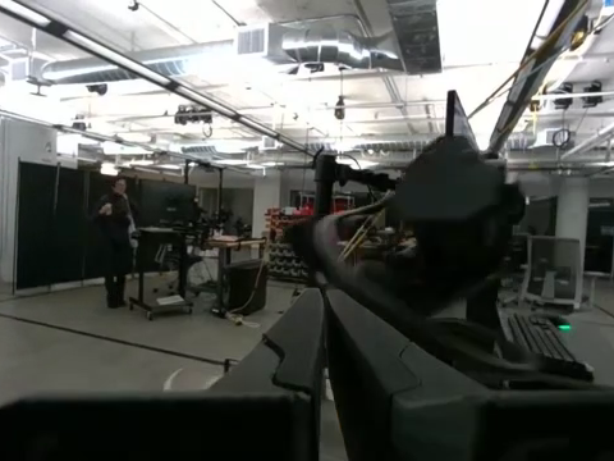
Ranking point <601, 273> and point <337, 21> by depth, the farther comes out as point <601, 273>.
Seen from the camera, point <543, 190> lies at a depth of 5.36m.
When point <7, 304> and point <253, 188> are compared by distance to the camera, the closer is point <7, 304>.
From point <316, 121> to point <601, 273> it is 4.14m.
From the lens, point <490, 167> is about 0.26m away.
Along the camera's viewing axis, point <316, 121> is 5.39m out.
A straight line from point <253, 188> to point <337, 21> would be 2.73m long.
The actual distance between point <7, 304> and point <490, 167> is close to 5.48m.
